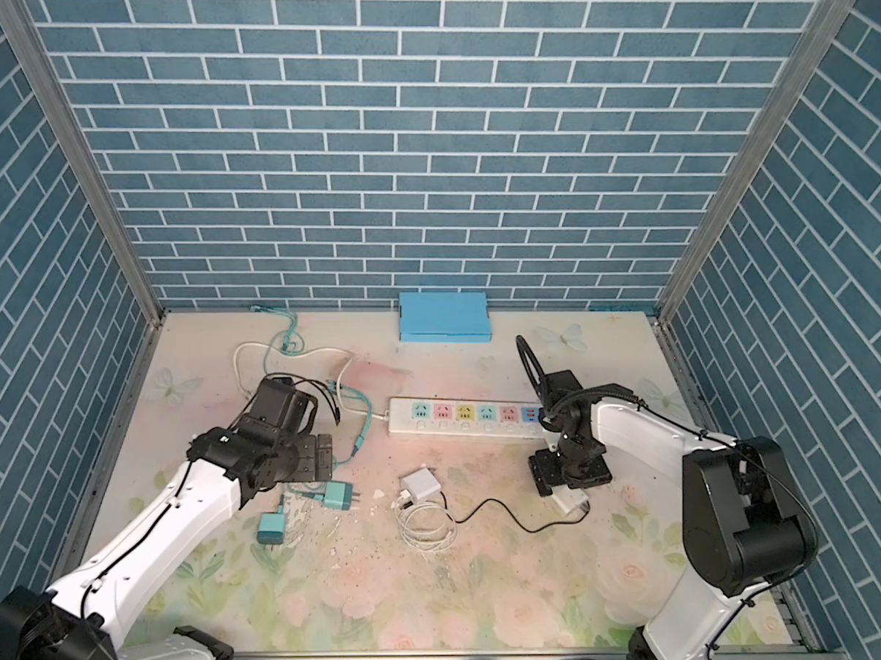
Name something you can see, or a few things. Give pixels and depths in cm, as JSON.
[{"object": "teal plug adapter with prongs", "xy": [339, 494], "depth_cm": 92.3}, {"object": "teal square charger", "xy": [271, 527], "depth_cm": 88.6}]
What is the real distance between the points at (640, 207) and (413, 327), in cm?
52.6
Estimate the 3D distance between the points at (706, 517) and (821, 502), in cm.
49.8
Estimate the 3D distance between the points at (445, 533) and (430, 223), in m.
0.605
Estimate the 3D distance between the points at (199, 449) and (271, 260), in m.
0.673
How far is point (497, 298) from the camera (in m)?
1.256
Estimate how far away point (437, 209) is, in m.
1.070
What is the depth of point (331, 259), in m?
1.175
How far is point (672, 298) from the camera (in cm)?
125.2
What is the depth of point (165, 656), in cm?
57.0
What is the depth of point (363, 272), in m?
1.200
